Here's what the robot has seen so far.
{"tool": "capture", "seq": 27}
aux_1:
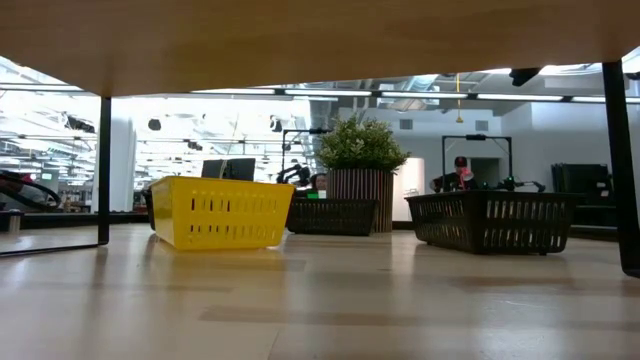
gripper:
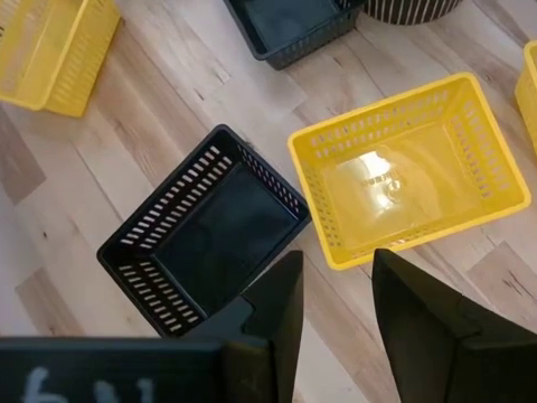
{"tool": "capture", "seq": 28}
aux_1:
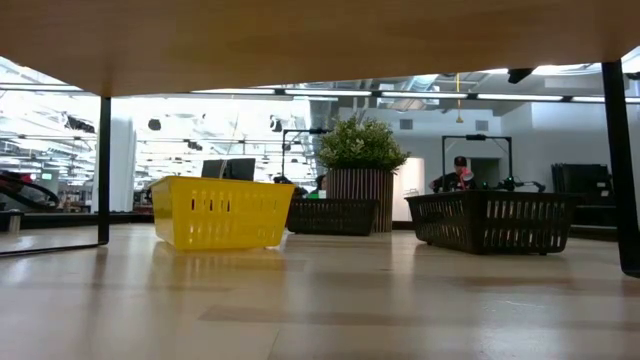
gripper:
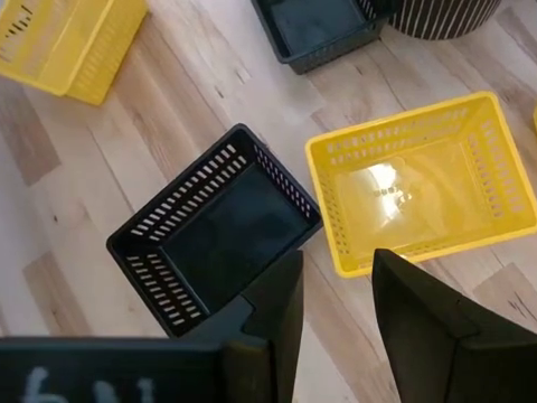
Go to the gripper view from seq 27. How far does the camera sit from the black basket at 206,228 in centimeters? about 35 cm
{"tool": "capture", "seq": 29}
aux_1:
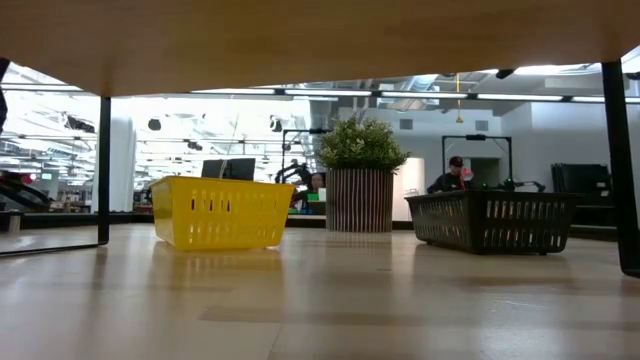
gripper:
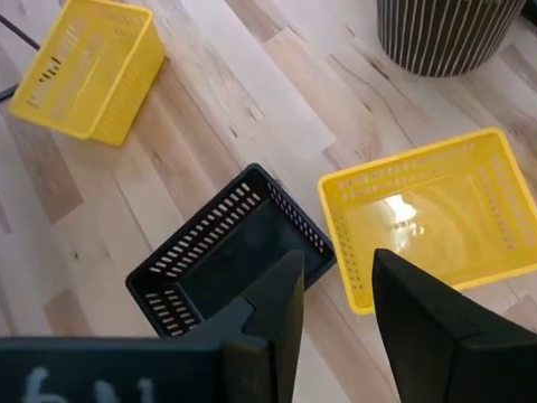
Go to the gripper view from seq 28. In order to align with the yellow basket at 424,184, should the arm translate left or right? right
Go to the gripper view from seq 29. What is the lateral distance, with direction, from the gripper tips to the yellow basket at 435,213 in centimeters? right by 11 cm
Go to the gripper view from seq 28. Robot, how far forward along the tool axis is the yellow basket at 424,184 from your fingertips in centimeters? about 22 cm
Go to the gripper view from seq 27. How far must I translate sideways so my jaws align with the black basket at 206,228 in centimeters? left by 11 cm
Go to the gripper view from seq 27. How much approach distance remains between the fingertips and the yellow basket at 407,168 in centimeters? about 22 cm
